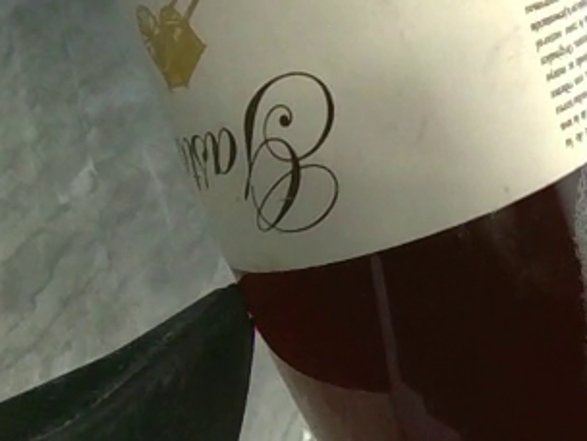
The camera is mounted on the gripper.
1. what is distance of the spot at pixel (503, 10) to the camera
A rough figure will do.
0.11 metres
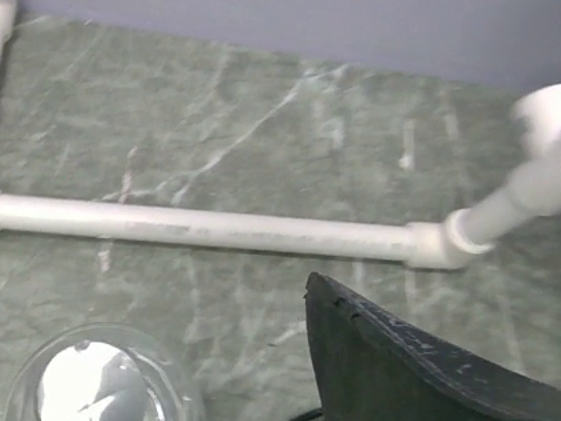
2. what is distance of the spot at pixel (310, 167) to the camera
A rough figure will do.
0.49 metres
